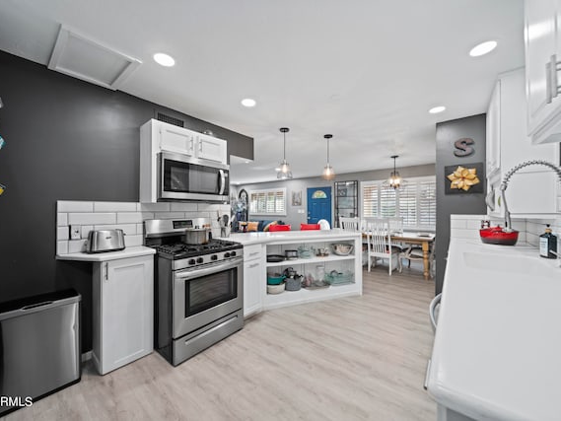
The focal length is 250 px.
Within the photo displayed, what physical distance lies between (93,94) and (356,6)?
88.6 inches

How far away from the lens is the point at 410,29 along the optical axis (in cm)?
161

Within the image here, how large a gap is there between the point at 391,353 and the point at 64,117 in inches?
133

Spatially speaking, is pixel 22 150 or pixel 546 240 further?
pixel 22 150

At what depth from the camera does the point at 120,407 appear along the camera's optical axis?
152 cm

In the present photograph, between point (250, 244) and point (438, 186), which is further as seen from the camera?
point (438, 186)

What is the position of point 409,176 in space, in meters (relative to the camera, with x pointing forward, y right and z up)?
(6.58, 3.41, 0.88)

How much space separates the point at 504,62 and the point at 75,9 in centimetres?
301

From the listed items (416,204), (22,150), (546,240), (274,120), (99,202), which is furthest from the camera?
(416,204)

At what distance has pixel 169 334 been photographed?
78.7 inches

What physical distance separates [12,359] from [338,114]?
11.5ft

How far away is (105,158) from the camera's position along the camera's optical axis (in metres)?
2.24

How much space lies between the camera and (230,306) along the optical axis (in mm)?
2395

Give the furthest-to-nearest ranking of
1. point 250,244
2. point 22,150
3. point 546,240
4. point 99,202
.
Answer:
point 250,244
point 99,202
point 22,150
point 546,240

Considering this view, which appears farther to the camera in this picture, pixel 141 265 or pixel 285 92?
pixel 285 92

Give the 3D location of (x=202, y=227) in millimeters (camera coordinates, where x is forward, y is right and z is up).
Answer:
(2929, -933, -202)

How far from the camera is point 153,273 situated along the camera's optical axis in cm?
212

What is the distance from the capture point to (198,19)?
151cm

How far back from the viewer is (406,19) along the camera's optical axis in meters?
1.52

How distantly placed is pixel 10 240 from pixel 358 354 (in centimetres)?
281

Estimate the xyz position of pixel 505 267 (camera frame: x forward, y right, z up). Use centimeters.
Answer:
(158, 142, -36)

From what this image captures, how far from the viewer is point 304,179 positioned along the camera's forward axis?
8.75 meters

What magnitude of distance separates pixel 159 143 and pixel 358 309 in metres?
2.90
